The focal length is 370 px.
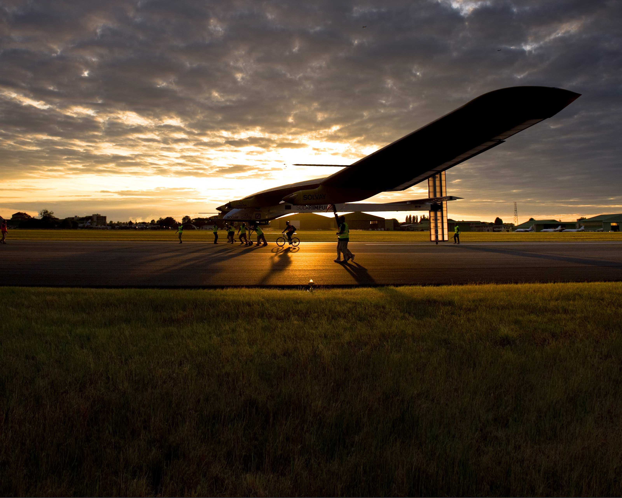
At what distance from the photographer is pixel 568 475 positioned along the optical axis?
104 inches

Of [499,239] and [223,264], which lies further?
[499,239]

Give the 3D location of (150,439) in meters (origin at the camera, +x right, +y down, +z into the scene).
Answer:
(-1.31, 1.55, 3.06)

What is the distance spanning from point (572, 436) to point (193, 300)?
747 cm

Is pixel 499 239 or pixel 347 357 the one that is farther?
pixel 499 239

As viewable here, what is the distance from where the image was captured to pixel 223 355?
5.02 metres

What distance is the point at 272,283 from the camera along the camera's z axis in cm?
1216

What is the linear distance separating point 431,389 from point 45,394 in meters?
3.98

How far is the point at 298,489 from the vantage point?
2553 millimetres

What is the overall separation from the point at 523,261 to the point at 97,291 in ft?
63.4

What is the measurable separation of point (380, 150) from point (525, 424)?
466 inches

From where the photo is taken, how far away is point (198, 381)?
163 inches

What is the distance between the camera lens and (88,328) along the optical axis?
21.2 ft

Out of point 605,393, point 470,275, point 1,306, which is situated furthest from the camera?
point 470,275

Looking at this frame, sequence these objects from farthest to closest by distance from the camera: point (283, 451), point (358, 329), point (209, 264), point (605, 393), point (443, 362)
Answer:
point (209, 264) > point (358, 329) > point (443, 362) > point (605, 393) > point (283, 451)

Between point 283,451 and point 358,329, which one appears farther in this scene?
point 358,329

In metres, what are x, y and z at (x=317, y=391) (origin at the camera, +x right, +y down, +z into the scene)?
(0.07, 1.47, 3.87)

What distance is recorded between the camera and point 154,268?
52.1ft

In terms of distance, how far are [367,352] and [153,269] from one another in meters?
12.5

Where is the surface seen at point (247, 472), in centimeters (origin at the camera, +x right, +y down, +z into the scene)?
(-47, 163, 274)

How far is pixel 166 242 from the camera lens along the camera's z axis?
130ft

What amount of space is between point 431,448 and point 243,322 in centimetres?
456

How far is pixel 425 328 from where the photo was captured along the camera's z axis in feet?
21.2
